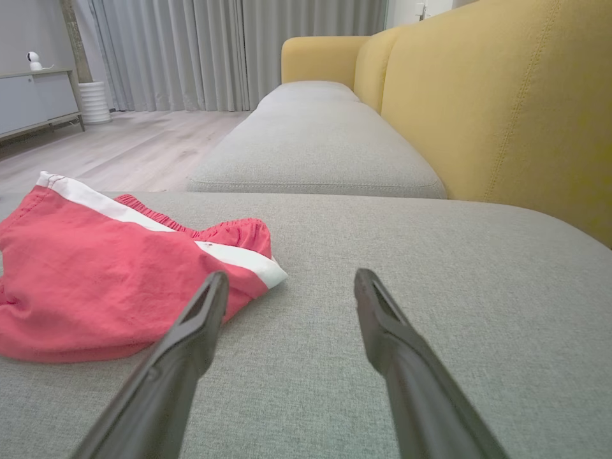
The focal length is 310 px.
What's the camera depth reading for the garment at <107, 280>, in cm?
In this image, the depth of the garment at <107, 280> is roughly 20.4 cm.
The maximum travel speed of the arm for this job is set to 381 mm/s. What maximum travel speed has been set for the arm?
381 mm/s
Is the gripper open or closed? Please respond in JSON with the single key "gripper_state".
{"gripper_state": "open"}
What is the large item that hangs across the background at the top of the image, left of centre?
It is a grey curtain.
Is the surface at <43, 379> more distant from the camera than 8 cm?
Yes.
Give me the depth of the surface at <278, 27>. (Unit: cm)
The surface at <278, 27> lies at roughly 329.4 cm from the camera.
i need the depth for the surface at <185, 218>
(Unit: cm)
The picture puts the surface at <185, 218> at a depth of 36.2 cm.
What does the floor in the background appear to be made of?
Wood or wood-effect laminate
